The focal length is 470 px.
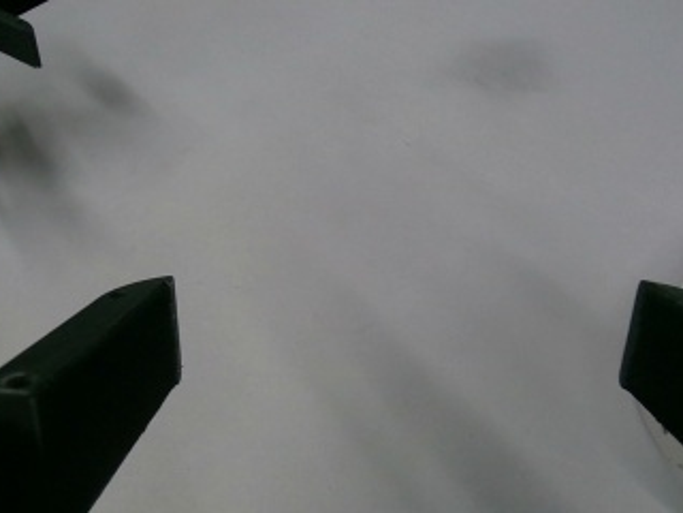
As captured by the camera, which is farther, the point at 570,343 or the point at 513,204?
the point at 513,204

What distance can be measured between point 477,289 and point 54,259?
0.810ft

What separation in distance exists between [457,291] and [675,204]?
11.2 centimetres

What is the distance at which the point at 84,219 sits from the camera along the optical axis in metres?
0.296

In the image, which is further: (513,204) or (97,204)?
(97,204)

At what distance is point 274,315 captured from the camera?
0.231 m

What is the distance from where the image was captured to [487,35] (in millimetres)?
307

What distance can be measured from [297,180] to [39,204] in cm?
18.1

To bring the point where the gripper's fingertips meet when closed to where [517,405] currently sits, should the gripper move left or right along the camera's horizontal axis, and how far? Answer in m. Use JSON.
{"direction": "right", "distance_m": 0.060}

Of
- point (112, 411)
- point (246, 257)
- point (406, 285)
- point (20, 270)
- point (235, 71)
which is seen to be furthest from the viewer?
point (235, 71)

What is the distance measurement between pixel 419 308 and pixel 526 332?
0.157 ft

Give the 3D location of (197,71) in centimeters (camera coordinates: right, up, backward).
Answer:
(-10.9, 14.1, -35.5)

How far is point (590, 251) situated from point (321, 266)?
12.9 centimetres

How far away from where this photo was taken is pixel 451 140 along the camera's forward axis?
26.6cm

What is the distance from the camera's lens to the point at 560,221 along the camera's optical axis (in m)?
0.224

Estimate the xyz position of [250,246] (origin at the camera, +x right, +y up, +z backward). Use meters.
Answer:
(-0.049, 0.005, -0.256)

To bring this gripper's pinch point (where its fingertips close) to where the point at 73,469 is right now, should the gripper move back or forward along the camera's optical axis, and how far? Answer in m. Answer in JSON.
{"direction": "back", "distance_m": 0.049}

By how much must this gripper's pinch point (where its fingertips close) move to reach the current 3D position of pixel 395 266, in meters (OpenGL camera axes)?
(0.016, 0.002, -0.119)

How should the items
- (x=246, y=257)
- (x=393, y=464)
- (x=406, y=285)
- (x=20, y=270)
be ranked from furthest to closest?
(x=20, y=270) → (x=246, y=257) → (x=406, y=285) → (x=393, y=464)

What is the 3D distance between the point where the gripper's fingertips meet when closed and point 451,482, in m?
0.108

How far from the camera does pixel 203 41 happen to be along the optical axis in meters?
0.375

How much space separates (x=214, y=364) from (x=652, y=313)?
18.8 cm

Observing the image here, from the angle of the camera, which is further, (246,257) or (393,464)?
(246,257)

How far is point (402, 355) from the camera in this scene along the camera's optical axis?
0.207 metres

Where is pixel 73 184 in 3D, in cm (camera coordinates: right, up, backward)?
(-18.1, 4.9, -31.7)

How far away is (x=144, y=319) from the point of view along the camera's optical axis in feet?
0.265

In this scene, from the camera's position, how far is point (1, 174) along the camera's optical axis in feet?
1.112
